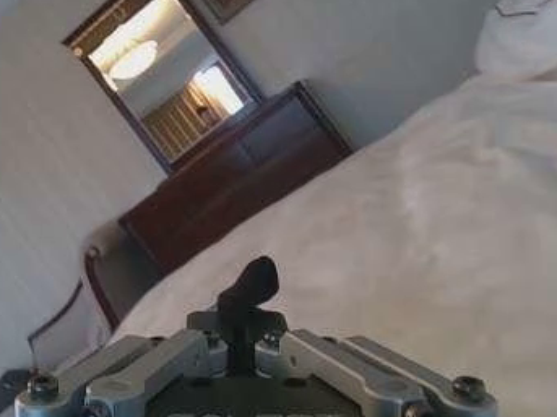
Seen from the camera, point [163, 219] lies at a depth of 319 centimeters.
The range from the camera to point [187, 83] is 346 centimeters.
From the viewpoint of this photo, point [458, 36] is 331 centimeters away.
Measured from the camera, point [362, 86] is 341 centimeters away.
In camera coordinates, point [103, 153] has a depth of 362 centimeters.
The actual distance between point [520, 90] and point [163, 219] is close to 248 centimeters.
The picture puts point [8, 255] at a depth of 382 centimeters.
The z-distance from the camera to point [520, 90] is 90 centimeters.
